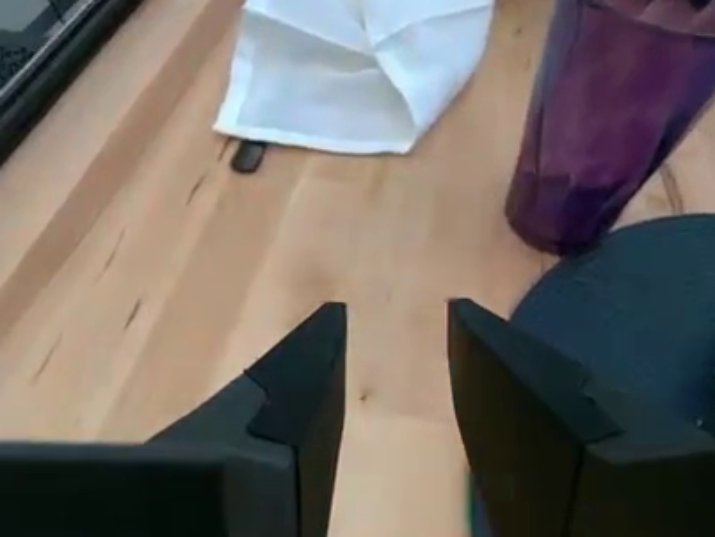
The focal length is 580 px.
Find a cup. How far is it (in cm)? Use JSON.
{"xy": [669, 9], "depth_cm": 27.3}
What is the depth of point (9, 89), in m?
0.384
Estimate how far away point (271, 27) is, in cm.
40.5
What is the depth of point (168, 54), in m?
0.441
